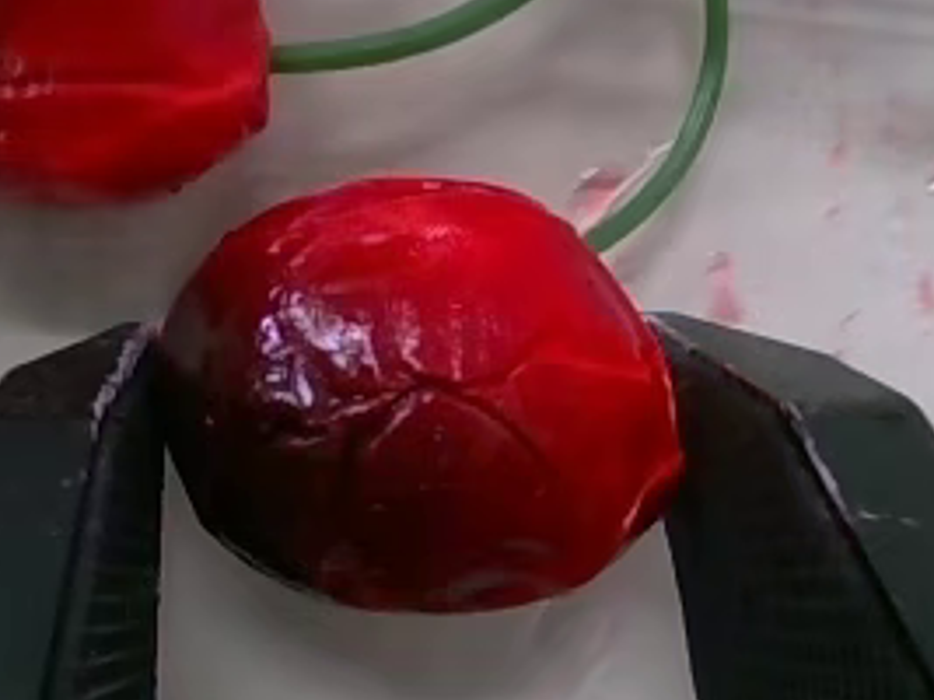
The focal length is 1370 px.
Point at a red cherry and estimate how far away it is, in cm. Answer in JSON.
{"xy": [414, 390], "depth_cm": 8.0}
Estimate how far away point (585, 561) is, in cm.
8.3
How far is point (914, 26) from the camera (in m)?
0.105
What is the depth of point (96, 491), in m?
0.073
